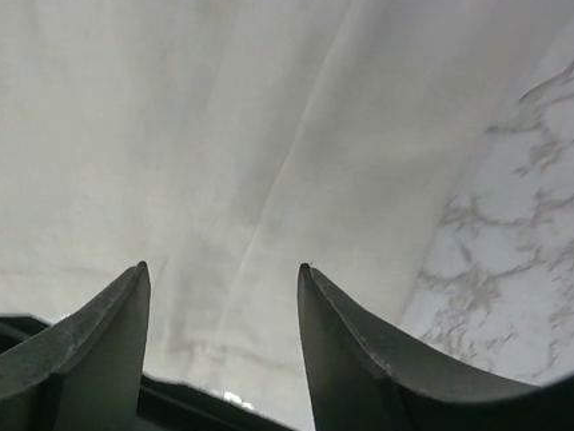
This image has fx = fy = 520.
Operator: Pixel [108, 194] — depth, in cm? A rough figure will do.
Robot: The depth is 22 cm.
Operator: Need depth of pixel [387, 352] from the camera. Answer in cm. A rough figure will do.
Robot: Pixel [387, 352] sits about 9 cm away.
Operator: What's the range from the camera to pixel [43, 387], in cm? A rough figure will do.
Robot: 7 cm from the camera.
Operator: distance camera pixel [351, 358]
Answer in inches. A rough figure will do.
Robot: Approximately 3 in.
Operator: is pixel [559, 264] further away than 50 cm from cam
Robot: No.
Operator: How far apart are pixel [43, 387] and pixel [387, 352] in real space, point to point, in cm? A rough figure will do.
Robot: I'd say 5 cm.
